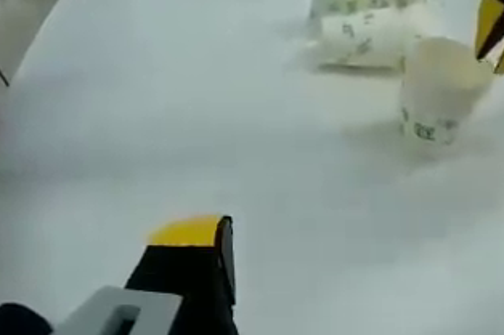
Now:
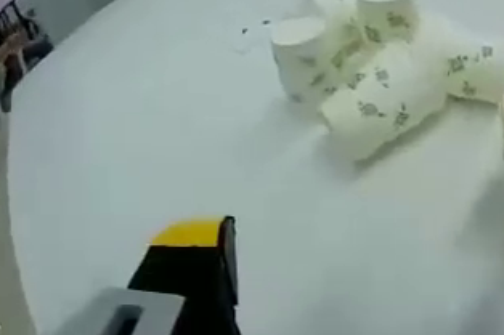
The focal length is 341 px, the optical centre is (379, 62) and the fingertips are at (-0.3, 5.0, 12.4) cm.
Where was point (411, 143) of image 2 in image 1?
[363, 75]
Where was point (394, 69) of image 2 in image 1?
[378, 17]
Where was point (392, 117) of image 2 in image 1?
[358, 42]
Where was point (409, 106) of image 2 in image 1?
[373, 44]
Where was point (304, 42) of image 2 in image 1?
out of view
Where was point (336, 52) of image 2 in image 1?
out of view
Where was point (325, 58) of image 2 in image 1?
out of view
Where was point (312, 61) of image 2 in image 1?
out of view
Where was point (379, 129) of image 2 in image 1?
[346, 45]
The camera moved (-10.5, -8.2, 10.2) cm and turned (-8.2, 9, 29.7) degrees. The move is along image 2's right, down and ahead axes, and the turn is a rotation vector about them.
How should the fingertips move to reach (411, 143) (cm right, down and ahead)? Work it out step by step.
Same point in image 1: (363, 75)
Lens distortion: small
Corrected for the turn = (363, 75) rotated by (8.2, -9, -29.7) degrees = (307, 48)
Parallax in x = 307 - 411 = -104 px
Pixels from centre = 307 - 379 = -72 px
Depth = (focal length × move right - pixels from centre × move ahead) / parallax = (341 × (-10.5) - (-72) × 10.2) / (-104) = (-3580.5 - (-734.4)) / (-104) = -2846.1 / (-104) = 27.4 cm
Right of the camera ≈ 2.6 cm
Down from the camera ≈ 6.7 cm
From the fingertips = (right, down, depth) - fingertips = (2.6, 6.7, 27.4) - (-0.3, 5.0, 12.4) = (2.9, 1.7, 15.0) cm
Between the fingers? no
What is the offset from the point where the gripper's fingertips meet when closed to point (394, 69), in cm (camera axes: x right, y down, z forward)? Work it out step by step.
Same point in image 1: (378, 17)
Lens distortion: small
Corrected for the turn = (378, 17) rotated by (8.2, -9, -29.7) degrees = (289, -12)
Parallax in x = 289 - 394 = -105 px
Pixels from centre = 289 - 379 = -90 px
Depth = (focal length × move right - pixels from centre × move ahead) / parallax = (341 × (-10.5) - (-90) × 10.2) / (-105) = (-3580.5 - (-918)) / (-105) = -2662.5 / (-105) = 25.4 cm
Right of the camera = (x - centre x) × depth / focal length = (394 - 379) × 25.4 / 341 = 1.1 cm
Down from the camera = (y - centre y) × depth / focal length = (69 - 62) × 25.4 / 341 = 0.5 cm
From the fingertips = (right, down, depth) - fingertips = (1.1, 0.5, 25.4) - (-0.3, 5.0, 12.4) = (1.4, -4.5, 13.0) cm
Between the fingers? no
